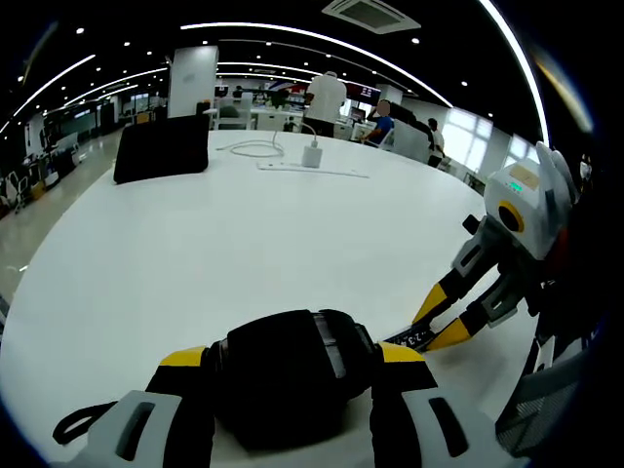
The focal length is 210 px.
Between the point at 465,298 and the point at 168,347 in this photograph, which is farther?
the point at 465,298

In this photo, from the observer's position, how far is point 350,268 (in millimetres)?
228

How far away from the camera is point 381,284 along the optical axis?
21.6 cm

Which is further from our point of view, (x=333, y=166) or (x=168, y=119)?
(x=333, y=166)

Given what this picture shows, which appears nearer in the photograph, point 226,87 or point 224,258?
point 224,258

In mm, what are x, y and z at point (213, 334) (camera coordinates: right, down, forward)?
(-68, 68, 141)

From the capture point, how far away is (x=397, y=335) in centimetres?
16.0

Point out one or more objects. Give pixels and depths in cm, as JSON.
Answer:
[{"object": "black tape measure", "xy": [288, 375], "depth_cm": 6.1}]

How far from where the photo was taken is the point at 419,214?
1.313 ft

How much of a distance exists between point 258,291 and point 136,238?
6.90 inches

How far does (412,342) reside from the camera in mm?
152

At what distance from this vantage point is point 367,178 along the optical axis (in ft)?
1.668

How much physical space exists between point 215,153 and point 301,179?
27.1 cm

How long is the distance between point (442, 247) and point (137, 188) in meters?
0.574

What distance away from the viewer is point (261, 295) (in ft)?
0.590

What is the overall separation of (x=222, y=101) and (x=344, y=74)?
4.670 meters

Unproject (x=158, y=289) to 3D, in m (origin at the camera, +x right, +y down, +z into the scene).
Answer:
(-0.134, 0.039, 0.159)

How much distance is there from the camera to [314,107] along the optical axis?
7.657 feet
